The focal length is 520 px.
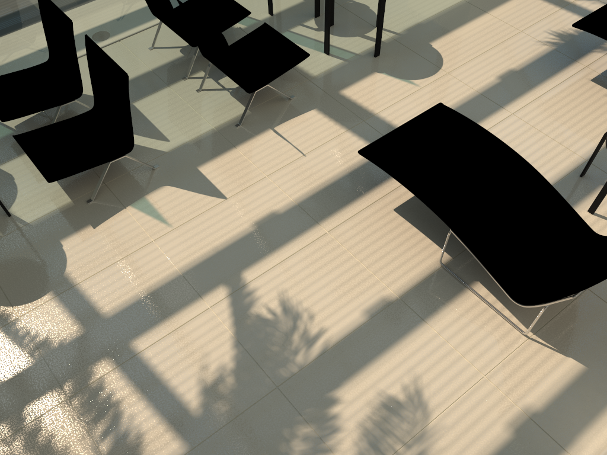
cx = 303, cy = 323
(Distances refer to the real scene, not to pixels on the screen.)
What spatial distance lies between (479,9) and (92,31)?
4.19m

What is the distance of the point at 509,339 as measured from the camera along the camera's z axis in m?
3.63

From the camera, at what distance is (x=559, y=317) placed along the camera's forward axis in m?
3.71

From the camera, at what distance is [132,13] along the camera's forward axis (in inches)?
216

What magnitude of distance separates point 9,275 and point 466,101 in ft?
14.2

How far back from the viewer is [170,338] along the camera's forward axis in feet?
12.1

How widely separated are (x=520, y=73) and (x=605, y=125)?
3.28 feet

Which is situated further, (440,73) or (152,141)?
(440,73)

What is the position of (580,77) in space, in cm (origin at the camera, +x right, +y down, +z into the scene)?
(274, -243, 511)

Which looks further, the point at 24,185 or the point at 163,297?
the point at 24,185

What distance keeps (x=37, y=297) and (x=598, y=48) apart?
19.4 ft

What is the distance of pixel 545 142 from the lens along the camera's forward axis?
4644 millimetres

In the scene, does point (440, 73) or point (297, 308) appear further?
point (440, 73)

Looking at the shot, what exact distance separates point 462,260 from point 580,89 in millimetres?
2534

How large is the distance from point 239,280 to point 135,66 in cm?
300

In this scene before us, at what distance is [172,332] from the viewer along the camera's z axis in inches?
146

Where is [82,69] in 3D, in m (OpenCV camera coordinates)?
(-2.28, -2.63, 5.33)

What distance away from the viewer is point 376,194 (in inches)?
171

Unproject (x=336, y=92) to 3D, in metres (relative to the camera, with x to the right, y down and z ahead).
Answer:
(0.33, -2.26, 5.06)

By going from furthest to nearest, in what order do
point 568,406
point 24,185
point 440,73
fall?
1. point 440,73
2. point 24,185
3. point 568,406

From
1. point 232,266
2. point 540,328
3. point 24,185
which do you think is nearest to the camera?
point 540,328

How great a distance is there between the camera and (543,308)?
333 centimetres

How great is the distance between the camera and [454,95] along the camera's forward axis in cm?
501
